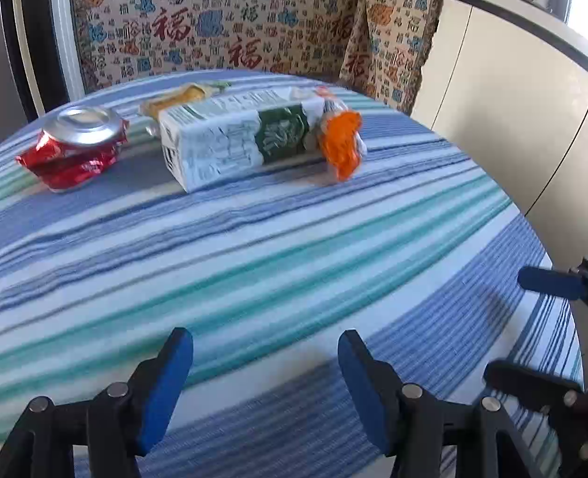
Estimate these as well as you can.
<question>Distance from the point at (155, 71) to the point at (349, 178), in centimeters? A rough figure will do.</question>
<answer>84 centimeters.</answer>
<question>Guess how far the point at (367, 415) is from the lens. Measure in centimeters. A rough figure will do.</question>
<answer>8 centimeters.</answer>
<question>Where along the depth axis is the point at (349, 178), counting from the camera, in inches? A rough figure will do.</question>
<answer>8 inches.</answer>
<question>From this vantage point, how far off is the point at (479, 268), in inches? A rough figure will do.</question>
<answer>7 inches.</answer>
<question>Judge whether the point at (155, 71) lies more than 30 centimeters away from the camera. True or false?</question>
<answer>True.</answer>
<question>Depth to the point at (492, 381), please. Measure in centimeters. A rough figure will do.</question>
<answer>11 centimeters.</answer>
